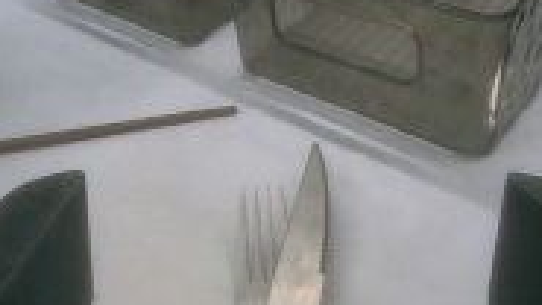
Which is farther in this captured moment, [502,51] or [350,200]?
[350,200]

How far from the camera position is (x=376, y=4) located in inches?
10.95

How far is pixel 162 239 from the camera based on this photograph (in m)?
0.288

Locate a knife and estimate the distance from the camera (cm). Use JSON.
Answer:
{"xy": [288, 285], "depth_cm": 24.1}

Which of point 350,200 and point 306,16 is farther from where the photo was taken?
point 306,16

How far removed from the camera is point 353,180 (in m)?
0.302

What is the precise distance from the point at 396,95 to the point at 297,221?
0.086 meters

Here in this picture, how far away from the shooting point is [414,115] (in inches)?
12.05

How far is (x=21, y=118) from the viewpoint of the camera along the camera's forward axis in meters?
0.369

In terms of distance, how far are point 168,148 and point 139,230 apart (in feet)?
0.186

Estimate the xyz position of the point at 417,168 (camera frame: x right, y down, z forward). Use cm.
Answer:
(6.8, 0.8, 30.3)

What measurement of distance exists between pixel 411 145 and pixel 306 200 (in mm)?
74

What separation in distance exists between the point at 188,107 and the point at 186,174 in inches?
2.15

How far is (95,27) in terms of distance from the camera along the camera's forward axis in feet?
1.434

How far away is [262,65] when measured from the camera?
361mm

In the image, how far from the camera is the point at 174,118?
350mm

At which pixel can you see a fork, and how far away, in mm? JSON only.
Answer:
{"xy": [259, 241], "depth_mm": 281}

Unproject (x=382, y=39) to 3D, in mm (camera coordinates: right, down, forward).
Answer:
(53, -54, 311)

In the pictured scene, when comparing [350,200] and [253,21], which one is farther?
[253,21]
